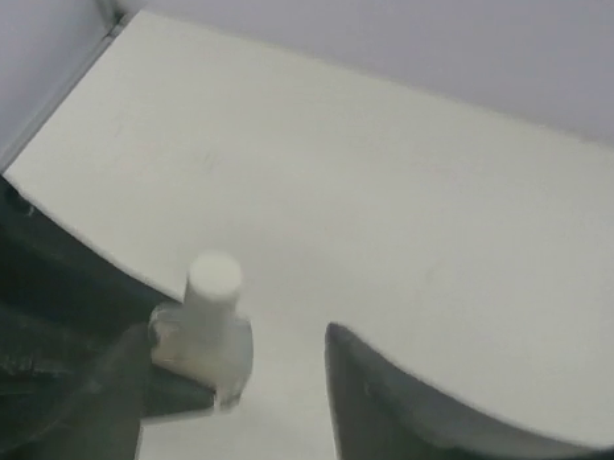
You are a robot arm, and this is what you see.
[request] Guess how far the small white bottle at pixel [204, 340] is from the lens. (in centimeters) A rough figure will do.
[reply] Close to 15 cm.
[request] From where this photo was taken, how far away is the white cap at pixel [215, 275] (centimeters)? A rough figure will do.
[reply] Its depth is about 14 cm.
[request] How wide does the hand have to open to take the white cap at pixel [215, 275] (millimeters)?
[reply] Approximately 15 mm.
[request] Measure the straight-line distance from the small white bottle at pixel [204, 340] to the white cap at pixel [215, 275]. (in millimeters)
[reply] 24 mm or so.
